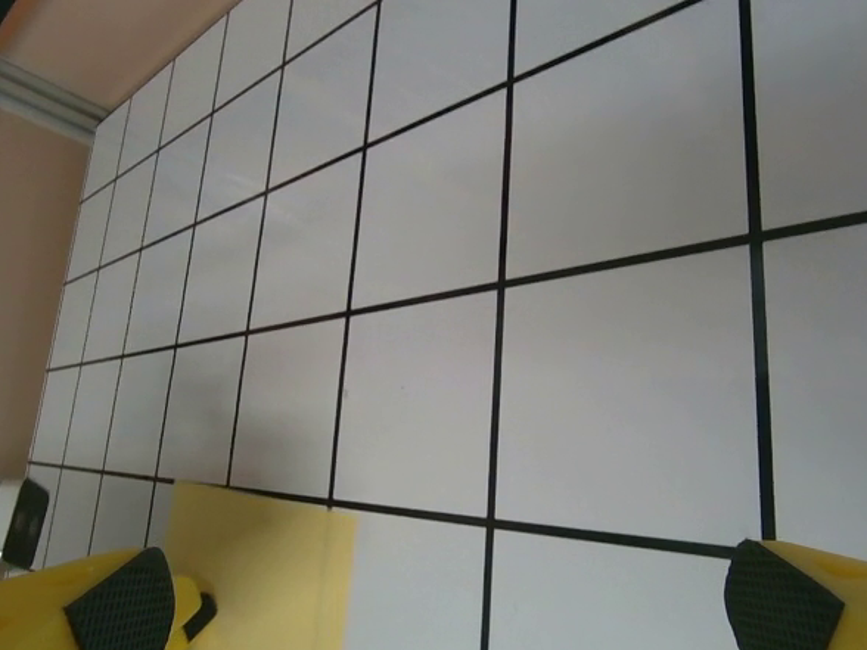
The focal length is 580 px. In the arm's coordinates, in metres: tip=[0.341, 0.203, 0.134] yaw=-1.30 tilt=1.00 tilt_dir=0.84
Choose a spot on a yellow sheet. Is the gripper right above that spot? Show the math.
Yellow sheet: pixel (274, 559)
Where the gripper would land: (699, 558)
Error right in the picture: about -0.223 m
Error up in the picture: about 0.002 m
Picture right, in the arm's axes = (cos(yaw), sin(yaw)) = (cos(-1.30), sin(-1.30)) = (0.267, -0.964)
Picture up, in the arm's axes = (-sin(yaw), cos(yaw)) = (0.964, 0.267)
Move = error right * picture right + error up * picture up = -0.223 * (0.267, -0.964) + 0.002 * (0.964, 0.267) = (-0.058, 0.216) m
Target = tip + move = (0.341, 0.203) + (-0.058, 0.216) = (0.283, 0.419) m
Distance to move = sqrt((-0.058)^2 + 0.216^2) = 0.224 m
Lined up (within 0.02 m)? 0.224 >= 0.02, so no
